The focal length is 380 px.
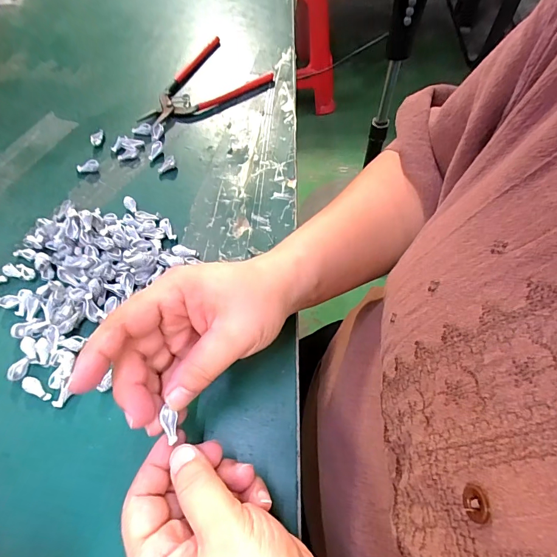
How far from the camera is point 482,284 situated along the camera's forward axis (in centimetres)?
16.6

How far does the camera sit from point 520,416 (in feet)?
0.463

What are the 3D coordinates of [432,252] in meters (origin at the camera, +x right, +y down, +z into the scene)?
(0.081, -0.014, 0.199)

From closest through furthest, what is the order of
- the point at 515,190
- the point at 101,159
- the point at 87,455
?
the point at 515,190, the point at 87,455, the point at 101,159

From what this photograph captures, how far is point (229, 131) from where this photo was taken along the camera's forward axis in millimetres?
391

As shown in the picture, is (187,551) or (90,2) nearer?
(187,551)

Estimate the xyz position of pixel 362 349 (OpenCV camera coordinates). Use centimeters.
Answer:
(6.4, 5.4, 28.8)

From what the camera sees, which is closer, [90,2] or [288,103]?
[288,103]

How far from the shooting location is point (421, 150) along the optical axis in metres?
0.290

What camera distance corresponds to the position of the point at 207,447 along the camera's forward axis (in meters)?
0.211

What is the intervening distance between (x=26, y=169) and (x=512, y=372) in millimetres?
441

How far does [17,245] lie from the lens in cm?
33.0

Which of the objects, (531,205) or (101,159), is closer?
(531,205)

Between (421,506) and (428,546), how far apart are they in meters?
0.015

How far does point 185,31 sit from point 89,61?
0.128 m

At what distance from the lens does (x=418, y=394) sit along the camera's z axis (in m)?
0.184

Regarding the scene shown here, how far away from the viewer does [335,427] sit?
28.1 centimetres

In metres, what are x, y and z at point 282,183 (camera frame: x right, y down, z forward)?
(0.004, -0.090, 0.356)

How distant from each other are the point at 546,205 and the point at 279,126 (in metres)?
0.293

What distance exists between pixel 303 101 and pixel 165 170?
1259 millimetres

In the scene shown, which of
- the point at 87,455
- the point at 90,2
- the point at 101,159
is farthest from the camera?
the point at 90,2

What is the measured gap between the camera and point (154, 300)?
20.2 cm

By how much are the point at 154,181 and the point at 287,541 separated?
311 mm
